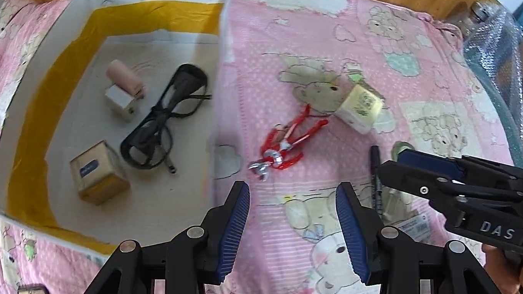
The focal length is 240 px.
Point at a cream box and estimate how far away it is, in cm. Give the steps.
Position in the image: (363, 106)
Edge pixels: (346, 96), (377, 118)
Span in pixels = sqrt((377 - 346)^2 + (118 - 96)^2) = 38 px
Real span ≈ 5.5 cm
Depth = focal length * real span / span in pixels = 240 * 5.5 / 38 = 34.7 cm
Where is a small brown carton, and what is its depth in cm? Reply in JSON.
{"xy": [98, 173], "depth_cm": 17.2}
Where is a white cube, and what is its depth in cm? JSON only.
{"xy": [122, 95], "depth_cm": 23.3}
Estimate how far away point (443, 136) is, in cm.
38.9
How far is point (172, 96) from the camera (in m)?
0.26
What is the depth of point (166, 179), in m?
0.23
